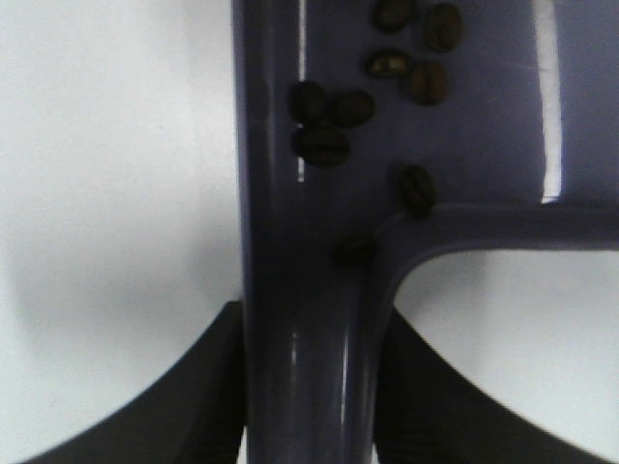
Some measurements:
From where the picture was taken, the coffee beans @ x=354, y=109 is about 12 cm away.
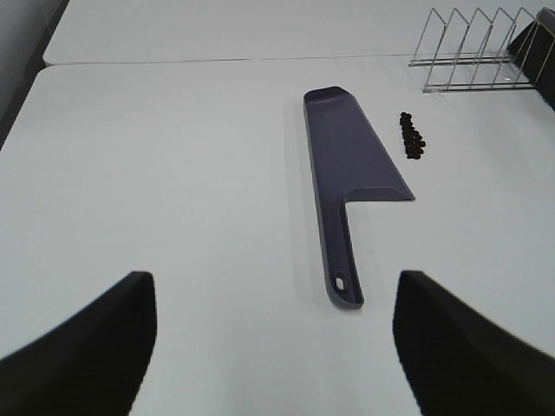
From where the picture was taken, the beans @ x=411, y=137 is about 58 cm away.
